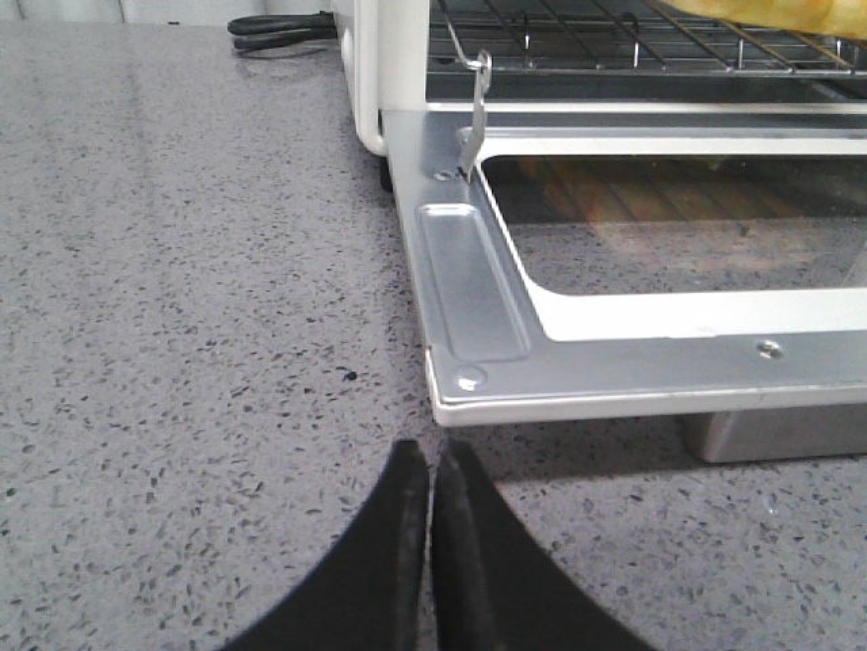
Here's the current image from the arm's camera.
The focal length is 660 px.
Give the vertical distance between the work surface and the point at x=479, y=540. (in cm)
It's 6.3 cm up.

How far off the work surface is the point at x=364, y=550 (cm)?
Its height is 6.3 cm.

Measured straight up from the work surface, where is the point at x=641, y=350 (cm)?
It's 3.4 cm up.

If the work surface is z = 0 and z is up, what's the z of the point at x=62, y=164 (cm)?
It's 0.0 cm up.

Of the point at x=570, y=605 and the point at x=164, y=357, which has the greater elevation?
The point at x=570, y=605 is higher.

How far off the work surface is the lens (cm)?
The camera is at 13.0 cm.

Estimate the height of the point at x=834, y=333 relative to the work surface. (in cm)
Its height is 3.1 cm.

